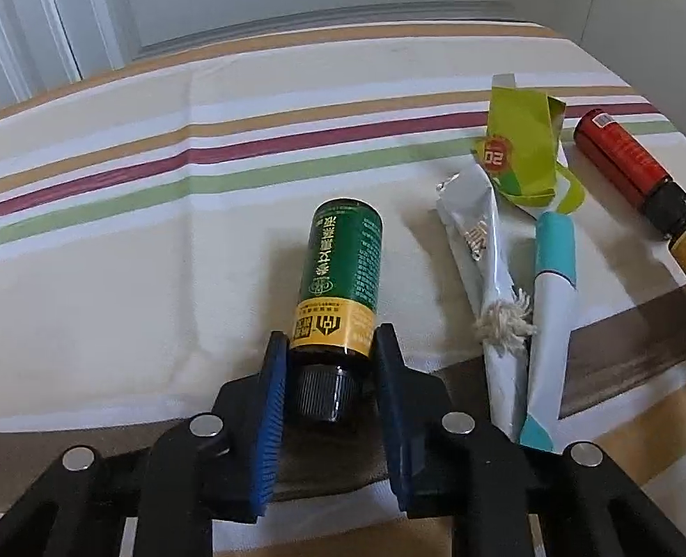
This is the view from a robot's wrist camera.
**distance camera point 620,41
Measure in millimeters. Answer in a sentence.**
Point 620,41 has a depth from the camera of 497 mm.

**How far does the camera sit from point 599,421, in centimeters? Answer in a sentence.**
Point 599,421 appears at a camera distance of 11.2 cm.

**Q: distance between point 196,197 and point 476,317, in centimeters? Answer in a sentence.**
From point 196,197 to point 476,317 it is 11.7 cm.

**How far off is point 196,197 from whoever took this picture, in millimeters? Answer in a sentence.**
In this image, the depth of point 196,197 is roughly 165 mm.

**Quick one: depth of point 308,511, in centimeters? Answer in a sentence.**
Measured from the camera, point 308,511 is 10.2 cm away.

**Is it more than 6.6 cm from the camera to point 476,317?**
Yep.

